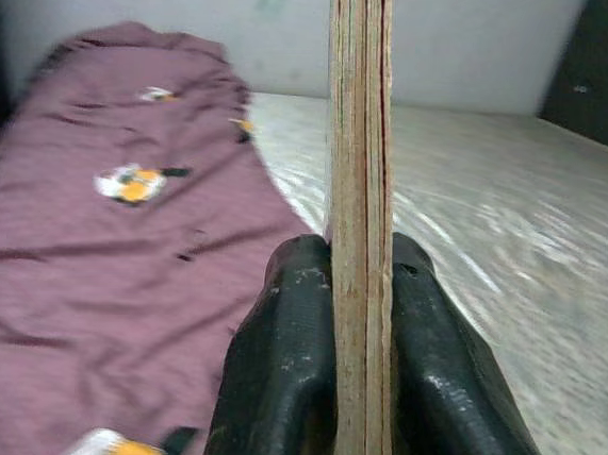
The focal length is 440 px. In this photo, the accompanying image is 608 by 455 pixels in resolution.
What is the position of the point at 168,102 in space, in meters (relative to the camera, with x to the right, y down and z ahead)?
(-0.294, -0.272, 0.949)

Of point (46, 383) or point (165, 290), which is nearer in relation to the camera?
point (46, 383)

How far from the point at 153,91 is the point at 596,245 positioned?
0.960 metres

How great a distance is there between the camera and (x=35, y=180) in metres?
0.617

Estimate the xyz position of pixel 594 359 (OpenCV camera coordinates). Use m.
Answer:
(0.327, 0.149, 0.475)

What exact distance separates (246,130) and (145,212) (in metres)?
0.368

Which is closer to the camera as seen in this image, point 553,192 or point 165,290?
point 165,290

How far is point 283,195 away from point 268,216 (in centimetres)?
13.4

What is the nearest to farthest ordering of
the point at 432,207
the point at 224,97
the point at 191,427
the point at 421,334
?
the point at 421,334
the point at 191,427
the point at 432,207
the point at 224,97

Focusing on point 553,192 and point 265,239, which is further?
point 553,192

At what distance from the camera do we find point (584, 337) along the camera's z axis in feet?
1.664

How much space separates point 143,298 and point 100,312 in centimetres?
4.1

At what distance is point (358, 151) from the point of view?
7.3 cm

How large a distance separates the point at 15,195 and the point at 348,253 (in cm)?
64.6

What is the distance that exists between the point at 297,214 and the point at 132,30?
0.826 meters

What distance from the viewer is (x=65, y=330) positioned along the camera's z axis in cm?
37.9

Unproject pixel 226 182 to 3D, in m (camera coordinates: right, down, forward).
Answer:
(-0.122, -0.071, 0.685)

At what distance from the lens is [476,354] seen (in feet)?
0.197

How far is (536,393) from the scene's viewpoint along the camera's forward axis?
42.0cm

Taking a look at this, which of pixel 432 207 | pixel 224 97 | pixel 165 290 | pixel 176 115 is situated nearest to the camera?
pixel 165 290

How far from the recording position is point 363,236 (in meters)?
0.068

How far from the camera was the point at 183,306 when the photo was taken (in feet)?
1.409

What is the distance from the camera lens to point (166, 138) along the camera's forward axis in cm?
76.2
